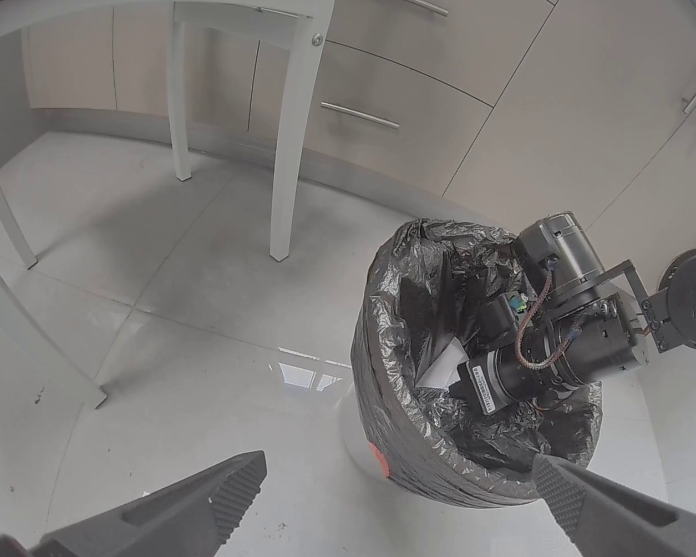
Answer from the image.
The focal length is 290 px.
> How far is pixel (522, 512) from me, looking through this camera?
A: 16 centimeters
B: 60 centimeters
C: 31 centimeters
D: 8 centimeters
C
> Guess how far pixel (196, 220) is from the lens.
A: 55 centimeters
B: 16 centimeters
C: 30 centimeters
A
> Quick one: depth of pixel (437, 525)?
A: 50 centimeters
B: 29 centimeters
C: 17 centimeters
B
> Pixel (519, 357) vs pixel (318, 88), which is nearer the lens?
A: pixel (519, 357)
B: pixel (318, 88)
A
